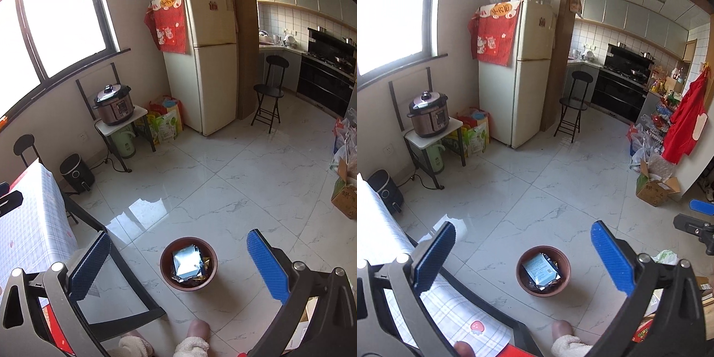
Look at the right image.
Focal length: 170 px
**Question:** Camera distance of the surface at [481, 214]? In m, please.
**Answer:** 1.127 metres

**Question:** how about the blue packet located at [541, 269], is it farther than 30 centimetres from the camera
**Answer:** yes

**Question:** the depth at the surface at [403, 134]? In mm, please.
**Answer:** 976 millimetres

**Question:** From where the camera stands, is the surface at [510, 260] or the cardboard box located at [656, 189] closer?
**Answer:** the surface at [510, 260]

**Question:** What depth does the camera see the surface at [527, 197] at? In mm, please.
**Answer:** 1282 millimetres

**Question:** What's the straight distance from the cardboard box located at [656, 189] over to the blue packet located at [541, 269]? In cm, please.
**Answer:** 129.4 centimetres

